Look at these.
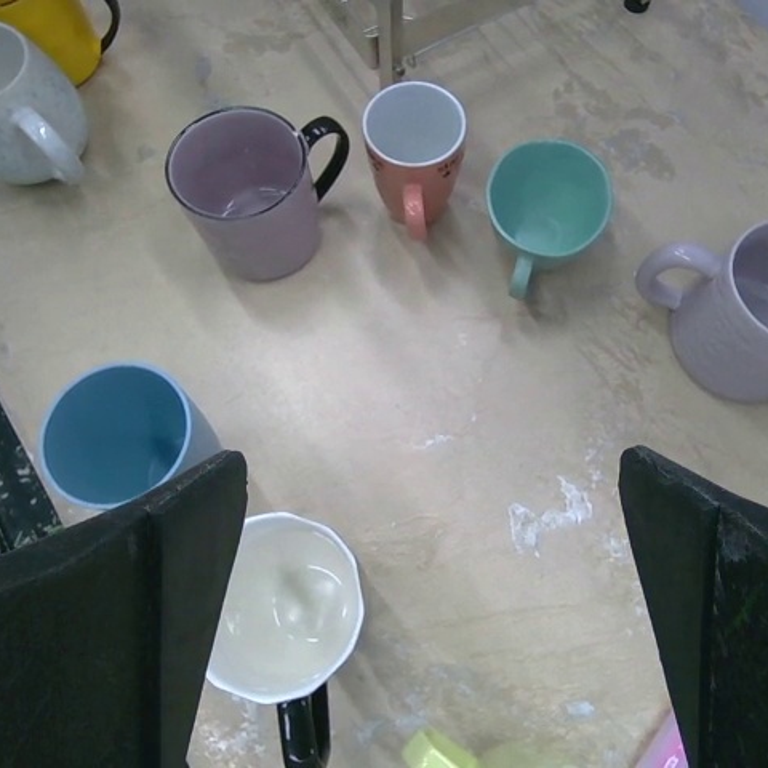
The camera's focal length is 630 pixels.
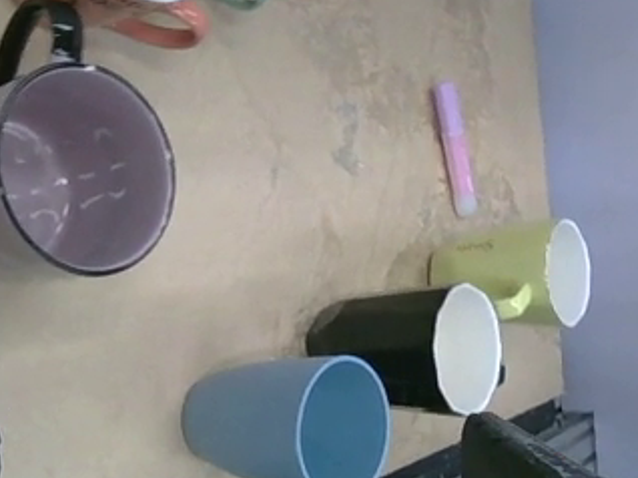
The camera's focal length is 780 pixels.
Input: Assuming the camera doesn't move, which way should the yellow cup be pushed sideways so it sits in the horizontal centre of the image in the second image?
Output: Left
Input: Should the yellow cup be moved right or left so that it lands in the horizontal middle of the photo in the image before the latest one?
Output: Right
